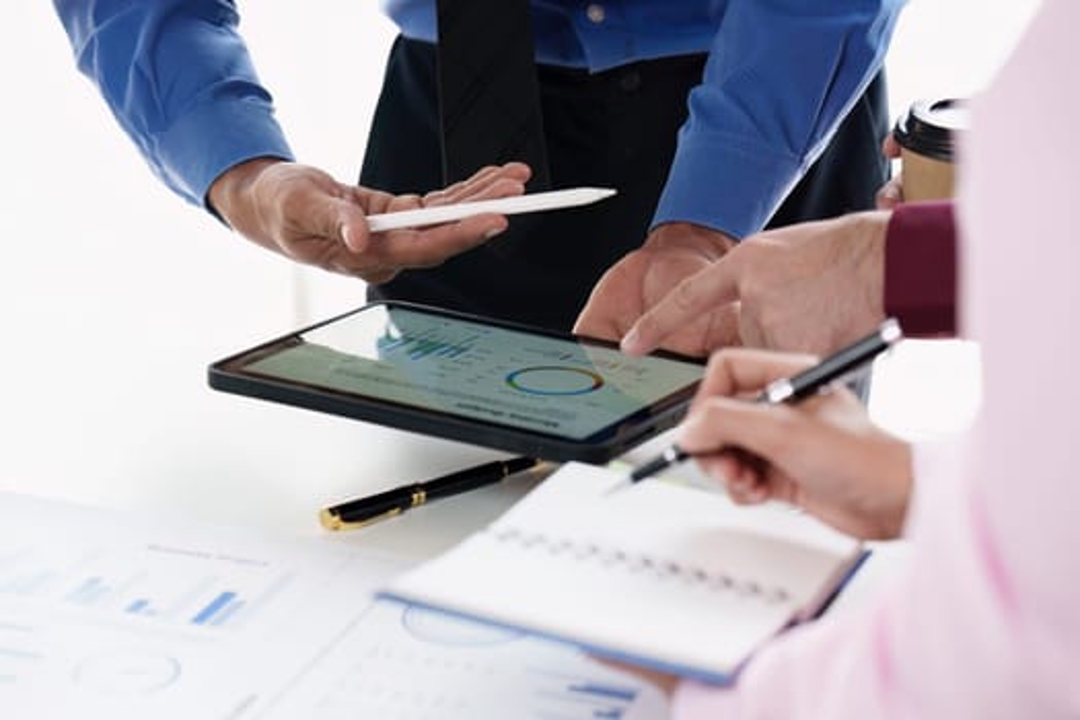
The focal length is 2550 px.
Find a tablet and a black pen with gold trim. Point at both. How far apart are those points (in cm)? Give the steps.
Tablet: at (468, 381), depth ≈ 136.6 cm
Black pen with gold trim: at (418, 494), depth ≈ 130.8 cm
Difference across the image ≈ 6.2 cm
Depth difference = 136.6 - 130.8 = 5.8 cm
Straight-line distance = √(difference across the image² + depth difference²) = √(6.2² + 5.8²) = 8.5 cm
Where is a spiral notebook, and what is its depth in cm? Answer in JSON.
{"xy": [640, 570], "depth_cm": 108.9}
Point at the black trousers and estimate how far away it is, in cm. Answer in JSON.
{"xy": [583, 153], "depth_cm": 174.3}
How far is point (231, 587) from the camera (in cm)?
120.7
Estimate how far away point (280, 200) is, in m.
1.59
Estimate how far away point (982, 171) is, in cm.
90.2
